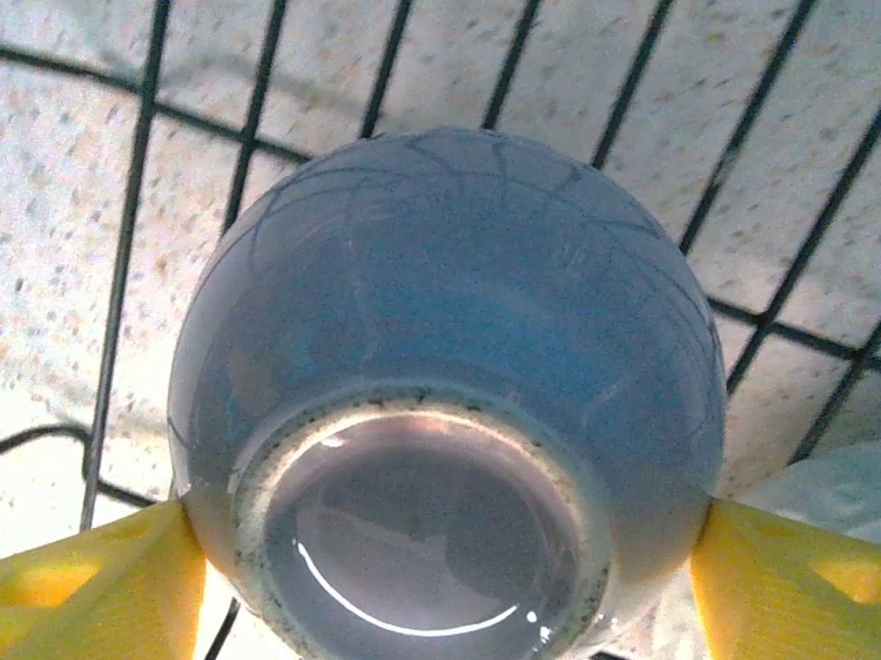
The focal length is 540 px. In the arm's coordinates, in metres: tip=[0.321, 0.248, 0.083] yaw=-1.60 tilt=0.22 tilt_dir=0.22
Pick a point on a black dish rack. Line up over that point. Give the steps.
Black dish rack: pixel (785, 330)
Going straight down, the gripper lands at: (450, 535)
Error right in the picture ≈ 0.090 m
Error up in the picture ≈ 0.020 m
Picture right, in the arm's axes = (cos(yaw), sin(yaw)) = (cos(-1.60), sin(-1.60)) = (-0.029, -1.000)
Picture up, in the arm's axes = (-sin(yaw), cos(yaw)) = (1.000, -0.029)
Move = error right × picture right + error up × picture up = 0.090 × (-0.029, -1.000) + 0.020 × (1.000, -0.029) = (0.017, -0.091) m
Target = tip + move = (0.321, 0.248) + (0.017, -0.091) = (0.338, 0.157) m
Length of the move = √(0.017² + (-0.091)²) = 0.093 m
Lined up before the move (within 0.02 m)? 0.093 ≥ 0.02, so no
